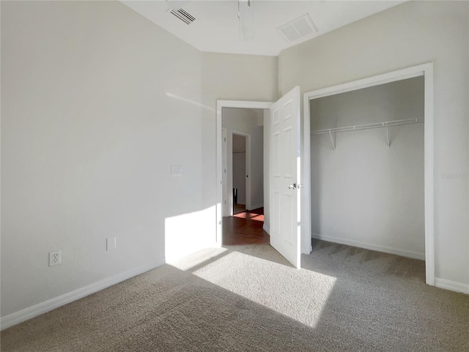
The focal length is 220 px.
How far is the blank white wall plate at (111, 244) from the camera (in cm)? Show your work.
Opposite edges: (110, 237), (110, 251)
Actual size ≈ 13.1 cm
Apparent size = 251 - 237 = 14 px
Distance = focal length × actual size / apparent size = 220 × 13.1 / 14 = 205.9 cm
